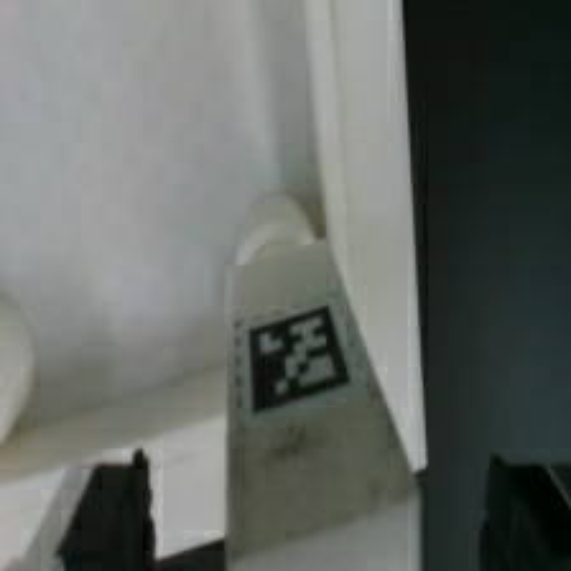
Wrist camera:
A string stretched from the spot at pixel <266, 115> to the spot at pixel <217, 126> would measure two centimetres.
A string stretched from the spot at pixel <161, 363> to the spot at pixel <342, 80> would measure nine centimetres.
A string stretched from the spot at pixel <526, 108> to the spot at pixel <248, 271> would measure twelve centimetres.
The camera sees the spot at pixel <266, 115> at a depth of fifteen centimetres.
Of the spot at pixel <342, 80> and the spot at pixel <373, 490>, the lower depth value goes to the spot at pixel <373, 490>.
